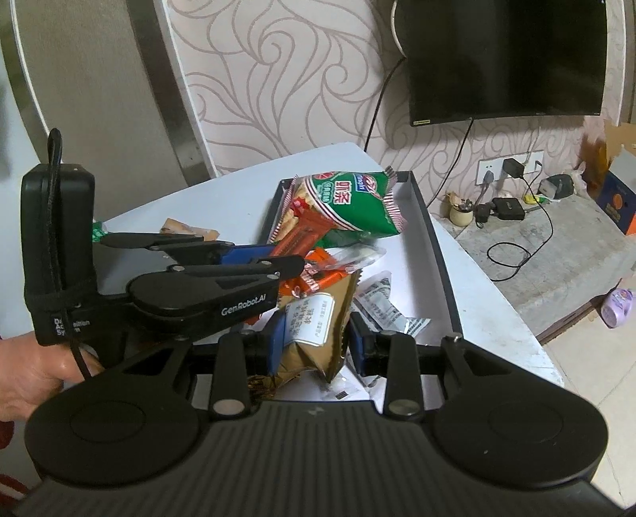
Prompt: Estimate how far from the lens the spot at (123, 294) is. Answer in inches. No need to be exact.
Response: I'd say 5 in.

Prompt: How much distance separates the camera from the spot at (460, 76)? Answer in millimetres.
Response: About 518 mm from the camera.

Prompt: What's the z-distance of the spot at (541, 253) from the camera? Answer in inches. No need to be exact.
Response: Estimated at 28 in.

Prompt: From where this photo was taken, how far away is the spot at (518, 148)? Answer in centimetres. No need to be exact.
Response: 76 cm.

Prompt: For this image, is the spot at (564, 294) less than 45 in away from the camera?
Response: yep

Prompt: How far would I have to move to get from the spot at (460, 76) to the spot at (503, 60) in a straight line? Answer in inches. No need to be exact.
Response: Around 6 in, point to point.

